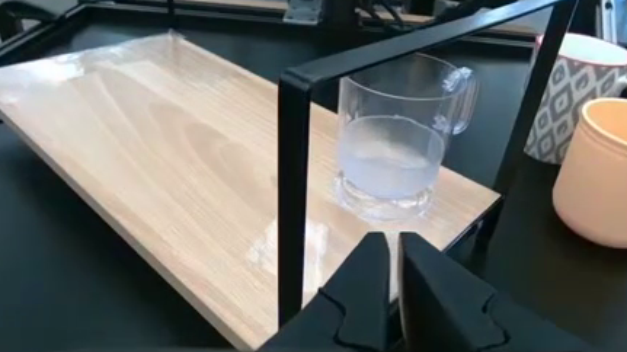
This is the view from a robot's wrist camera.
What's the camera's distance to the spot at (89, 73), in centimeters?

About 43.8 cm from the camera.

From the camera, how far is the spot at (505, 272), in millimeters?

I'd estimate 323 mm.

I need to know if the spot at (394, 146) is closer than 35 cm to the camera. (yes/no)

yes

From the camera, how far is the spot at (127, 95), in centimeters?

Approximately 40.7 cm.

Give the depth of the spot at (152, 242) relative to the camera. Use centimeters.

Depth: 27.4 cm.

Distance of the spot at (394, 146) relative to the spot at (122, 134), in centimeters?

Somewhere around 21.0 cm.

